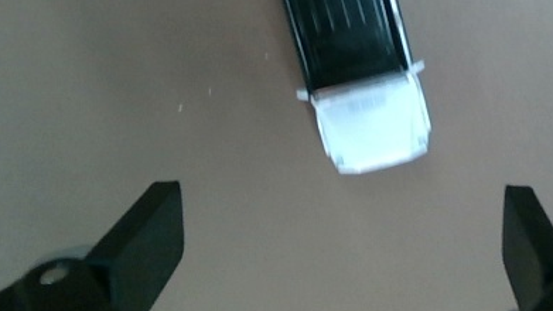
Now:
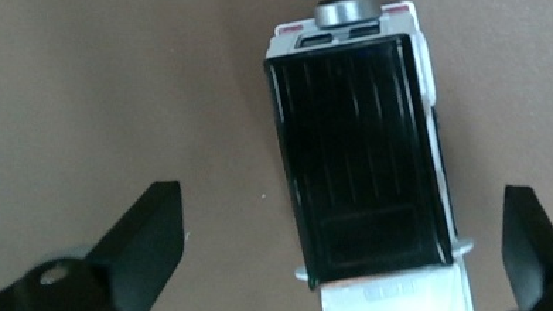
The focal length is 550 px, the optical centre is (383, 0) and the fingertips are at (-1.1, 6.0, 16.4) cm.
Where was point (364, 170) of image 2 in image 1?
[339, 7]
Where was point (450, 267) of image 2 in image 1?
[406, 75]
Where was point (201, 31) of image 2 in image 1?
out of view
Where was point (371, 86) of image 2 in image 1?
out of view
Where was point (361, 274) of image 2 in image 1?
[343, 81]
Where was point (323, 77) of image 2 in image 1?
out of view
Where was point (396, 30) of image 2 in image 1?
out of view
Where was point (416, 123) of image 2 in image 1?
out of view
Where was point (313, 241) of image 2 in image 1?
[308, 61]
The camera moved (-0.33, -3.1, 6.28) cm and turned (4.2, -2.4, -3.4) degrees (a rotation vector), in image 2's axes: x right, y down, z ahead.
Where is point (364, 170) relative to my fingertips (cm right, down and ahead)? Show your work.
Match in image 1: (339, 7)
Lens distortion: small
Corrected for the turn = (339, 7) rotated by (-4.2, 2.4, 3.4) degrees = (360, 45)
Parallax in y = 45 - 170 = -125 px
Pixels from centre = 45 - 0 = 45 px
Depth = (focal length * move down - pixels from centre * move ahead) / parallax = (550 * (-3.1) - 45 * 6.28) / (-125) = (-1705 - 282.6) / (-125) = -1987.6 / (-125) = 15.9 cm
Right of the camera = (x - centre x) * depth / focal length = (364 - 383) * 15.9 / 550 = -0.5 cm
Down from the camera = (y - centre y) * depth / focal length = (170 - 0) * 15.9 / 550 = 4.9 cm
From the fingertips = (right, down, depth) - fingertips = (-0.5, 4.9, 15.9) - (-1.1, 6.0, 16.4) = (0.6, -1.1, -0.5) cm
Would the fingertips close on that exact spot? maybe
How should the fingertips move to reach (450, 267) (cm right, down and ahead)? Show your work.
Match in image 1: (406, 75)
Lens distortion: small
Corrected for the turn = (406, 75) rotated by (-4.2, 2.4, 3.4) degrees = (424, 119)
Parallax in y = 119 - 267 = -148 px
Pixels from centre = 119 - 0 = 119 px
Depth = (focal length * move down - pixels from centre * move ahead) / parallax = (550 * (-3.1) - 119 * 6.28) / (-148) = (-1705 - 747.32) / (-148) = -2452.32 / (-148) = 16.6 cm
Right of the camera = (x - centre x) * depth / focal length = (450 - 383) * 16.6 / 550 = 2.0 cm
Down from the camera = (y - centre y) * depth / focal length = (267 - 0) * 16.6 / 550 = 8.1 cm
From the fingertips = (right, down, depth) - fingertips = (2.0, 8.1, 16.6) - (-1.1, 6.0, 16.4) = (3.1, 2.1, 0.2) cm
Would the fingertips close on that exact spot? no
